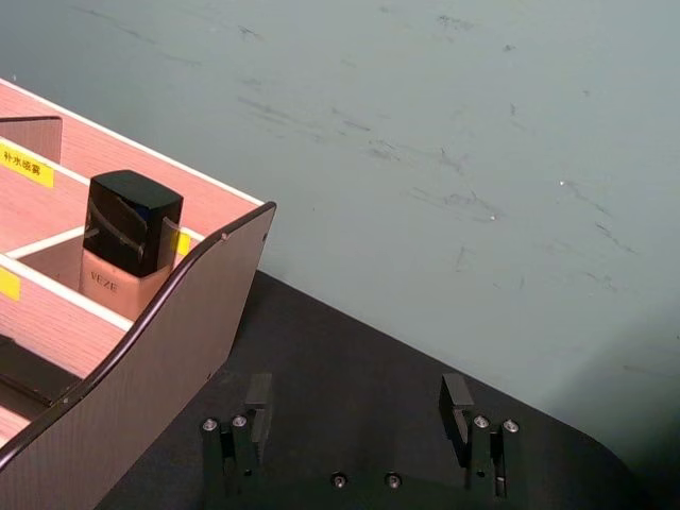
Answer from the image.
3D dist the surface at (x=208, y=189) to the surface at (x=469, y=267) (cm)	26.1
greater camera distance (the surface at (x=52, y=47), the surface at (x=205, y=272))	surface at (x=52, y=47)
the surface at (x=276, y=103) / the surface at (x=52, y=47) distance (cm)	27.2
the surface at (x=276, y=103) depth estimate (cm)	40.9
the surface at (x=469, y=267) camera distance (cm)	41.3
the surface at (x=471, y=292)-the surface at (x=208, y=189) closer to camera	surface at (x=208, y=189)
